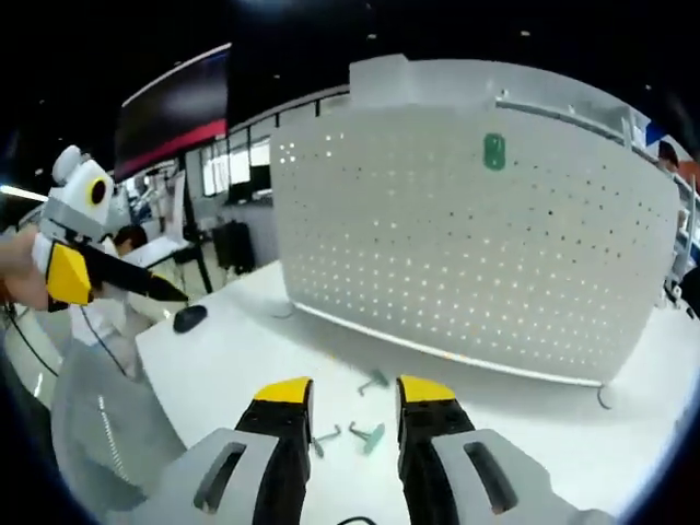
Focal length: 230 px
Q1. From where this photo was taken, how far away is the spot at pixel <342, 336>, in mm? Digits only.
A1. 411

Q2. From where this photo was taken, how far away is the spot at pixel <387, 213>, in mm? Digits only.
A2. 311

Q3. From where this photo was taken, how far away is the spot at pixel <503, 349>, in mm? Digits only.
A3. 288

